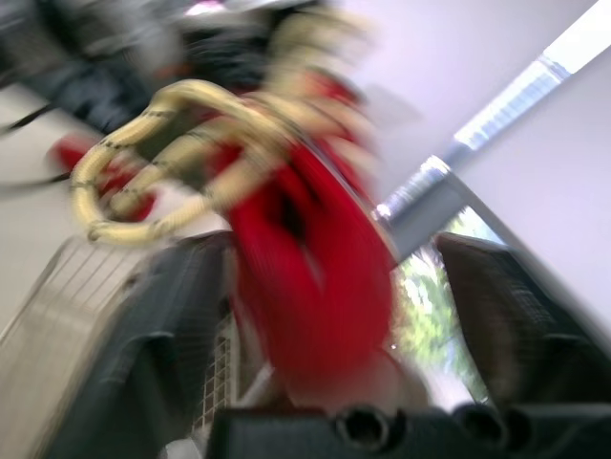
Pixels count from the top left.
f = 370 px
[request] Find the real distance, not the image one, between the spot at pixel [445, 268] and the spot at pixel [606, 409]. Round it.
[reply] ~5 cm
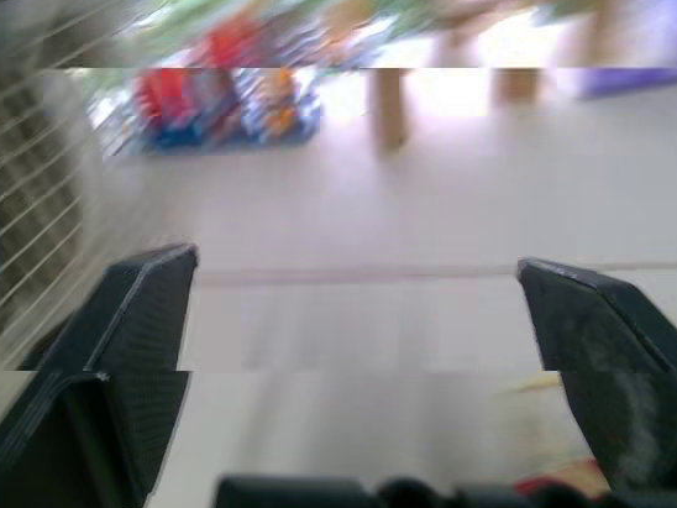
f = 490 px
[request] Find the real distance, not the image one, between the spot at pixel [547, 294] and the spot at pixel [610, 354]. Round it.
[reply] ~2 cm
